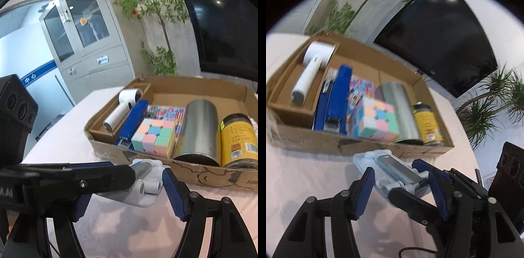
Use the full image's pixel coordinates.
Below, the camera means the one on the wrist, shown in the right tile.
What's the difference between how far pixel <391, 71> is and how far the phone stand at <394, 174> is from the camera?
328 millimeters
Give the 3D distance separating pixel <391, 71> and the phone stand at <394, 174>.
431 millimeters
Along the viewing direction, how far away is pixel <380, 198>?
205 millimeters
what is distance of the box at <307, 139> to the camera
133 millimeters
